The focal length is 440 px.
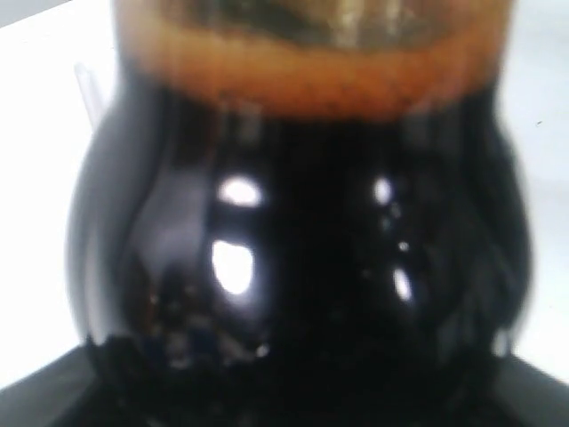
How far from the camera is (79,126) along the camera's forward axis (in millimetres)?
394

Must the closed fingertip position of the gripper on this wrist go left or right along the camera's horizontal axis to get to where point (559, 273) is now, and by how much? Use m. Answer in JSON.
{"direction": "right", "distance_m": 0.152}

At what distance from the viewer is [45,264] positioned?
0.918 feet

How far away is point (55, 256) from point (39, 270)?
1.3cm

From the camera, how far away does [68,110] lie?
0.415 m

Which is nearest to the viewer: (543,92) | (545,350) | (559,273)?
(545,350)

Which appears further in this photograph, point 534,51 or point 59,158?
point 534,51

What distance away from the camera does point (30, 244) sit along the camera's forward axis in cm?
29.4

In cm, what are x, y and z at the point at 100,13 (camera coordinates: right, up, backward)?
(-23.6, 23.3, -57.2)

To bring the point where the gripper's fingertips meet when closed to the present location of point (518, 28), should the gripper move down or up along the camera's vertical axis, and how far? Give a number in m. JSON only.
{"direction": "up", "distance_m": 0.212}

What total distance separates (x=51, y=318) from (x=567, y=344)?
0.271 metres

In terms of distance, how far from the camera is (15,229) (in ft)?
1.000

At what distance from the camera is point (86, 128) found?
0.390 metres

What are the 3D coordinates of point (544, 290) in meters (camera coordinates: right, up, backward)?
(0.140, -0.052, -0.238)

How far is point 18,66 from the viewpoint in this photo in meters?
0.482

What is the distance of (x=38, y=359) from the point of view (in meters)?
0.230

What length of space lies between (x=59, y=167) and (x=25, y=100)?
13.1 centimetres

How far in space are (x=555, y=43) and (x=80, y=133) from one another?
47.6 cm

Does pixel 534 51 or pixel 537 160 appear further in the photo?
pixel 534 51

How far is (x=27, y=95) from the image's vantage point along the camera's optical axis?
0.440 meters

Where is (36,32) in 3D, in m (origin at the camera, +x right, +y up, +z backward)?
(-0.296, 0.194, -0.531)

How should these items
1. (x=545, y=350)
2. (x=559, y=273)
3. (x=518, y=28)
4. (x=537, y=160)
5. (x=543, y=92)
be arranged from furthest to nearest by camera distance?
(x=518, y=28) → (x=543, y=92) → (x=537, y=160) → (x=559, y=273) → (x=545, y=350)

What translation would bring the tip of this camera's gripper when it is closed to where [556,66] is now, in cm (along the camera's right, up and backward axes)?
(26.1, 15.4, -30.5)

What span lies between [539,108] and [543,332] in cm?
22.4

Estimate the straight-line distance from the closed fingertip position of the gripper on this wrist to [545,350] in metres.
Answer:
0.162

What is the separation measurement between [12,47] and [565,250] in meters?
0.574

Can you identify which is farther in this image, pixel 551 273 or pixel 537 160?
pixel 537 160
